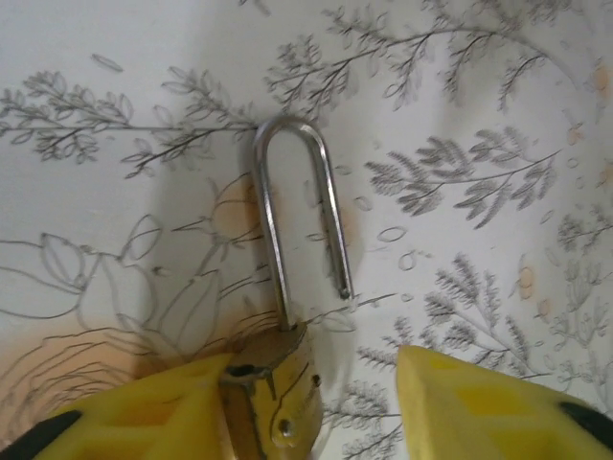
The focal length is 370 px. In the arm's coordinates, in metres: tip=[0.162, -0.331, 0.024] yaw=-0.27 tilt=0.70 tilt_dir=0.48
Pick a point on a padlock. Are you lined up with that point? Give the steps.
Padlock: at (280, 407)
Where the gripper would land if it went straight down: (316, 367)
Error right in the image ≈ -0.016 m
Error up in the image ≈ -0.002 m
Image right, in the arm's axes = (cos(yaw), sin(yaw)) = (cos(-0.27), sin(-0.27)) = (0.964, -0.267)
Image up, in the arm's axes = (-sin(yaw), cos(yaw)) = (0.267, 0.964)
Move = error right × image right + error up × image up = -0.016 × (0.964, -0.267) + (-0.002) × (0.267, 0.964) = (-0.016, 0.002) m
Target = tip + move = (0.162, -0.331) + (-0.016, 0.002) = (0.146, -0.329) m
Distance to move = √((-0.016)² + 0.002²) = 0.016 m
Lined up (within 0.02 m)? 0.016 < 0.02, so yes
